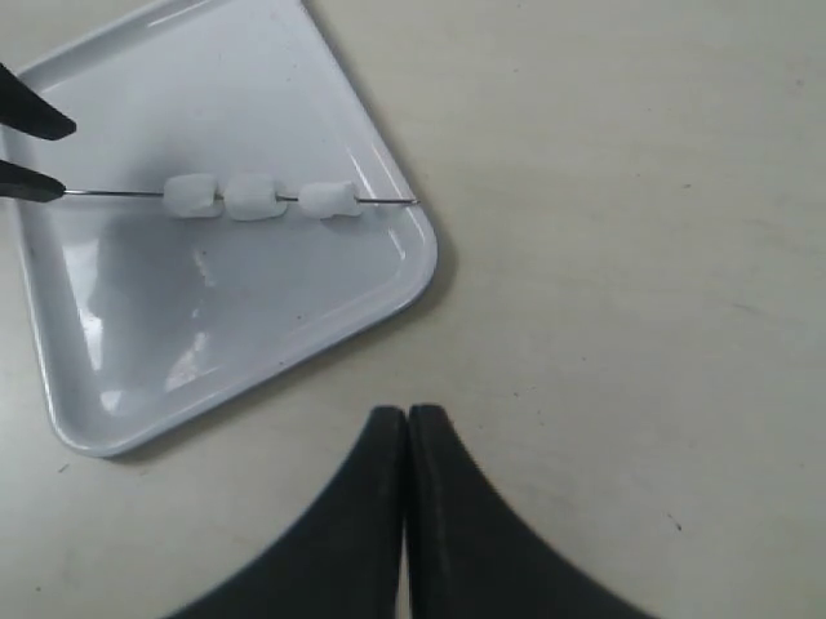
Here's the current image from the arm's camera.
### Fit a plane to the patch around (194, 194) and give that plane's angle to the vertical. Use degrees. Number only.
82

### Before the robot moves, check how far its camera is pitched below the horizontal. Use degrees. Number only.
66

